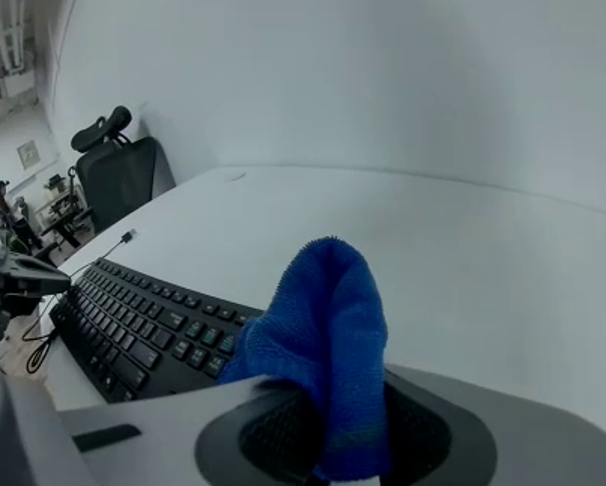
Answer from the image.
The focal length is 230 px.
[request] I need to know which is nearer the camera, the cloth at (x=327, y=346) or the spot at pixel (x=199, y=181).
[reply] cloth at (x=327, y=346)
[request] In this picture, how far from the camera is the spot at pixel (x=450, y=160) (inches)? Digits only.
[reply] 13.4
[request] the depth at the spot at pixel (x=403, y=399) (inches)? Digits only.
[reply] 2.6
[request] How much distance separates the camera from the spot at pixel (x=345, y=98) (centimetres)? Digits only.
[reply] 40.2
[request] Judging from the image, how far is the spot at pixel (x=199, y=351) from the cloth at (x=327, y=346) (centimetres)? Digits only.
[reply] 11.8
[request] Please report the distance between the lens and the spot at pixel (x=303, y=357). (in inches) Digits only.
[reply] 3.4
